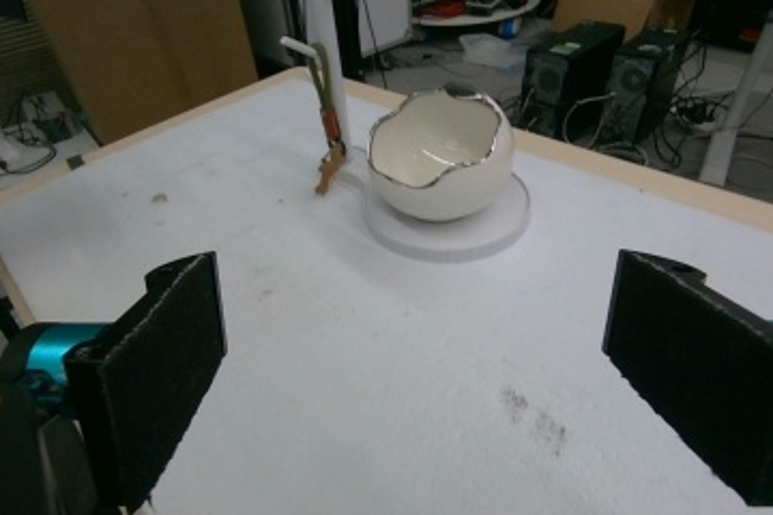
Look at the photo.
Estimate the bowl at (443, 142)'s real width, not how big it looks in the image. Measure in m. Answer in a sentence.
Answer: The physical width of the bowl at (443, 142) comes out to 0.129 m.
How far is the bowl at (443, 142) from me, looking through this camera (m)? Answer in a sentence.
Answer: The bowl at (443, 142) sits 0.457 m from the camera.
